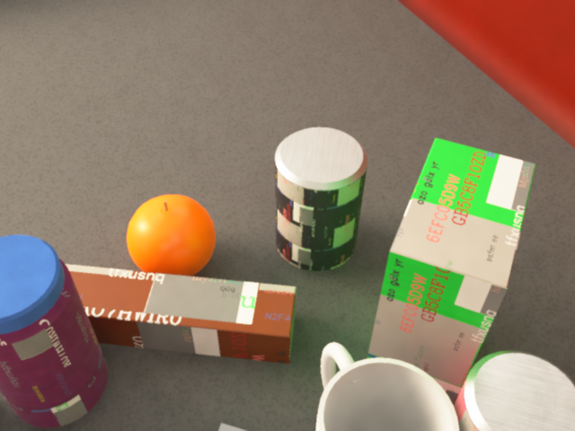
distance from camera to the mug near (380,396), in cm? No need to be exact. Digits only.
40
How much distance lies between the jar near (28,329) and the mug near (380,396), point to point, in cm? No need to be exact. Digits only.
22
How far would I have to move to get from the box near (188,312) to the can near (318,197) in a straight line, in cm? No need to be exact. Digits only.
13
Please identify which of the box near (188,312) and the surface at (394,46) is nearest the camera.
box near (188,312)
What's the distance from my viewpoint to the surface at (43,324), in cm? No need to be exact. Digits only.
37
Looking at this photo, what's the depth of the jar near (28,329), in cm? No need to be exact. Digits only.
37
